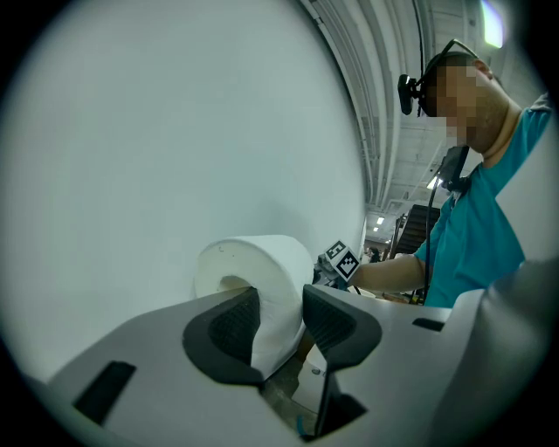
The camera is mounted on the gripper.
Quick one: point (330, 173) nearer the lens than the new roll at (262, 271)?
No.
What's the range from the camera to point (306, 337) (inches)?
About 36.2 inches.
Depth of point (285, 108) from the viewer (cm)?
About 35.5 centimeters.
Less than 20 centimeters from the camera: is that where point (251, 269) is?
Yes.
